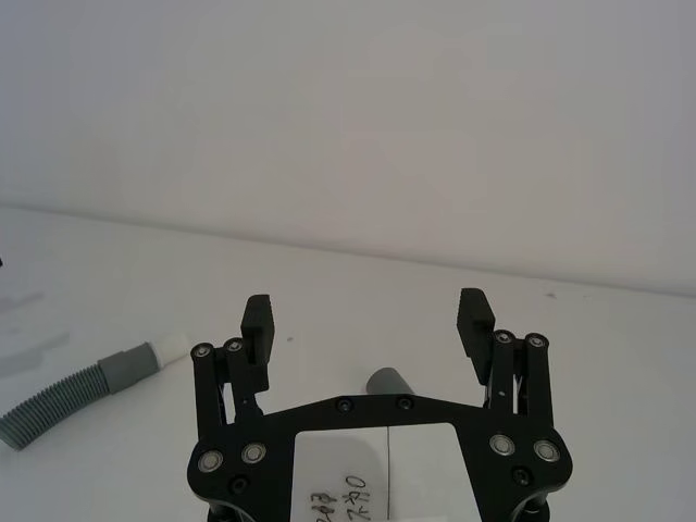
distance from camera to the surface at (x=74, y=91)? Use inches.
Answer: 18 inches
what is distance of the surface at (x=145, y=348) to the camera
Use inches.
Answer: 13 inches
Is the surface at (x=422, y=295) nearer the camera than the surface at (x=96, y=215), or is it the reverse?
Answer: The surface at (x=422, y=295)
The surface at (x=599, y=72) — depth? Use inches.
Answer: 15 inches
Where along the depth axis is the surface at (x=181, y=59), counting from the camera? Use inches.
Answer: 17 inches
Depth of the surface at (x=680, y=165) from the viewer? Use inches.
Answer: 16 inches
